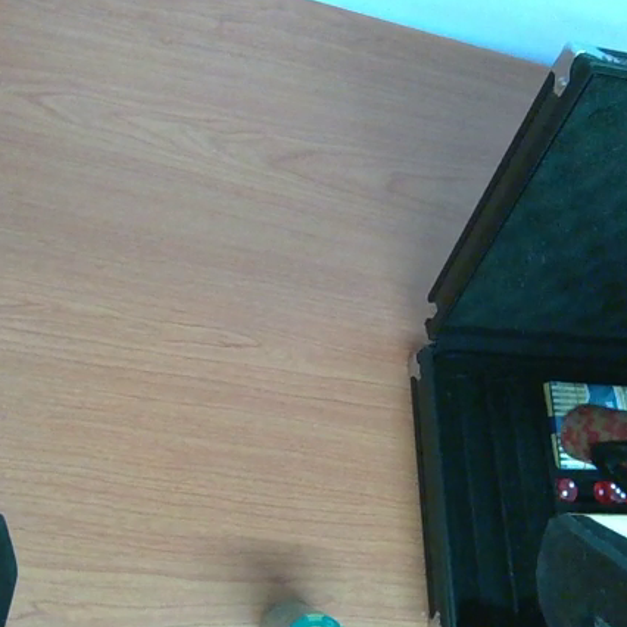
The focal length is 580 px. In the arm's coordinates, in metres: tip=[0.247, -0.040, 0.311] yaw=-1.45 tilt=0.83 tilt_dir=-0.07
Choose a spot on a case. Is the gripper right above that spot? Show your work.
Case: at (607, 233)
Spot straight below the gripper: (177, 566)
Error right in the picture: about 0.250 m
Error up in the picture: about 0.197 m
Picture right, in the arm's axes = (cos(yaw), sin(yaw)) = (cos(-1.45), sin(-1.45)) = (0.121, -0.993)
Picture up, in the arm's axes = (-sin(yaw), cos(yaw)) = (0.993, 0.121)
Move = error right * picture right + error up * picture up = 0.250 * (0.121, -0.993) + 0.197 * (0.993, 0.121) = (0.226, -0.224) m
New position = tip + move = (0.247, -0.040) + (0.226, -0.224) = (0.473, -0.264) m
Distance to move = sqrt(0.226^2 + (-0.224)^2) = 0.318 m
Lined up (within 0.02 m)? 0.318 >= 0.02, so no
